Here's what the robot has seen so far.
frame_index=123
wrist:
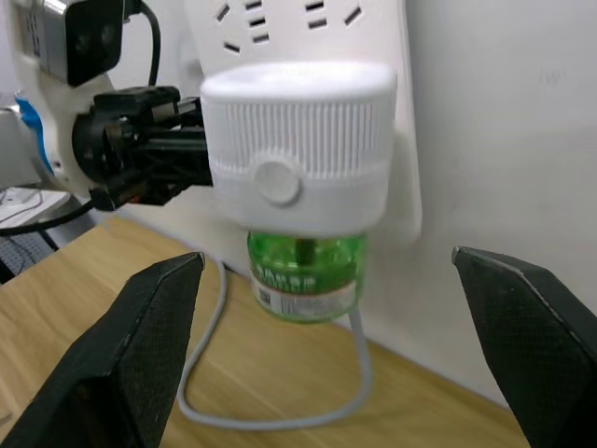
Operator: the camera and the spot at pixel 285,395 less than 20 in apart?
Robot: Yes
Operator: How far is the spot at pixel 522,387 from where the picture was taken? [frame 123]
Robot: 2.9 in
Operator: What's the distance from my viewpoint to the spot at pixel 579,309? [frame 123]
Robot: 2.6 in
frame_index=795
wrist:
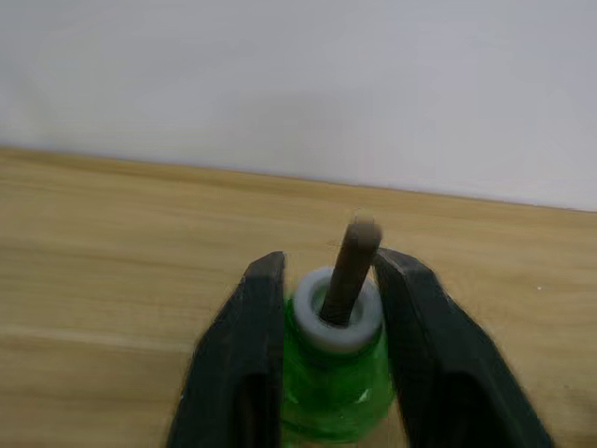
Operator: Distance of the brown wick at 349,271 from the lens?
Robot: 3.0 in
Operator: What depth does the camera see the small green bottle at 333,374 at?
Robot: 3.3 in
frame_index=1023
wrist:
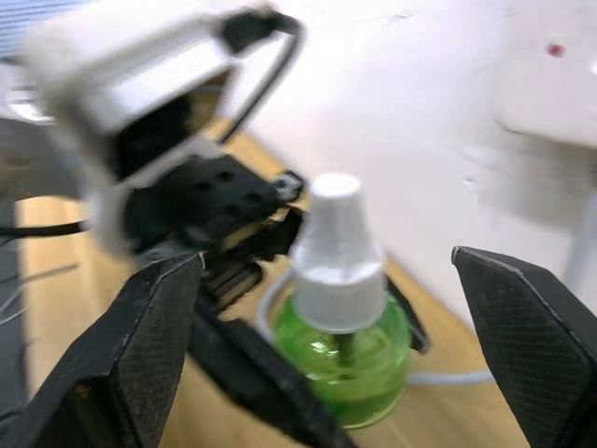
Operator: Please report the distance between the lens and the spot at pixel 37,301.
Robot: 12.0 in
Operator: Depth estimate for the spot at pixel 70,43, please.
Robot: 3.4 in
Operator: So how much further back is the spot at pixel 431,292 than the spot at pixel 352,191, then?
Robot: 7.2 in
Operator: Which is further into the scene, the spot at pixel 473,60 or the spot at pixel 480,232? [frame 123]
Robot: The spot at pixel 480,232
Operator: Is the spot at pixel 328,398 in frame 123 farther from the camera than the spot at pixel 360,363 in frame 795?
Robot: Yes
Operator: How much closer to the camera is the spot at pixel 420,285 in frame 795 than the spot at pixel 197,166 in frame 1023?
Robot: 2.8 in
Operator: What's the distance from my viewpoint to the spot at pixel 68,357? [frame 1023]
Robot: 2.4 in
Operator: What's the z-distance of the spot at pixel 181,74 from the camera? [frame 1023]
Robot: 3.6 in
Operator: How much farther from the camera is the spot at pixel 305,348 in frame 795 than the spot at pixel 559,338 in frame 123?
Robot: 0.8 in
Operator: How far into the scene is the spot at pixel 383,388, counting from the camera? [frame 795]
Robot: 3.6 in
